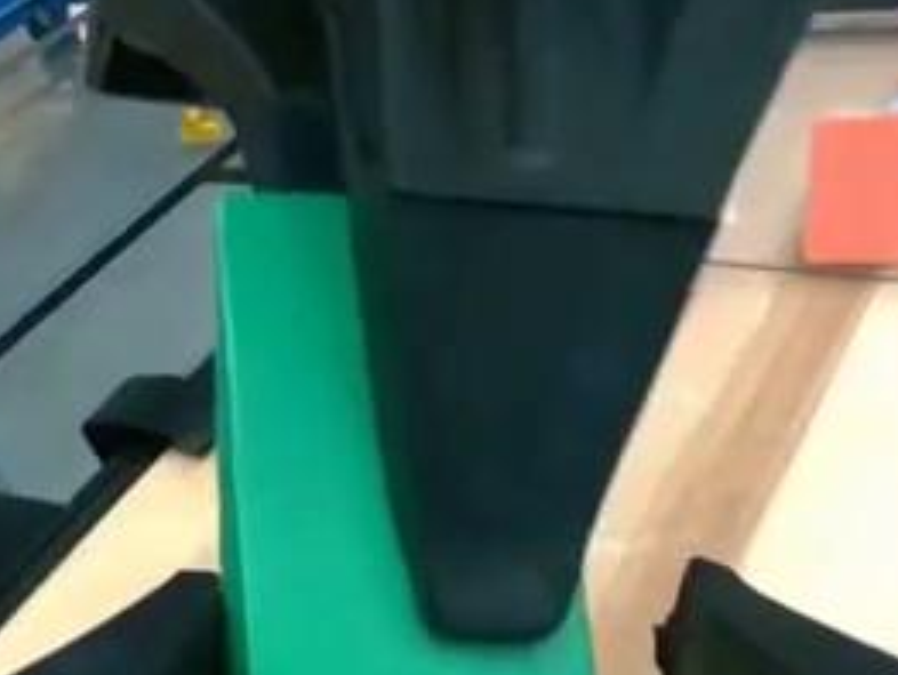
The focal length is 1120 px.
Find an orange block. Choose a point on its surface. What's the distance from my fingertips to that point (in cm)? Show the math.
Where the fingertips would meet: pixel (460, 609), depth ≈ 10.9 cm
Orange block: pixel (868, 145), depth ≈ 31.0 cm
Ahead = object depth - fingertip depth = 31.0 - 10.9 = 20.1 cm
Right of the fingertips ≈ 13.4 cm
Down from the fingertips ≈ -9.5 cm
Straight-line distance = √(ahead² + right² + down²) = √(20.1² + 13.4² + (-9.5)²) = 26.0 cm
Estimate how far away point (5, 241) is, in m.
2.589
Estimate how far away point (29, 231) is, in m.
2.582
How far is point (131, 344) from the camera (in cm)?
207.2
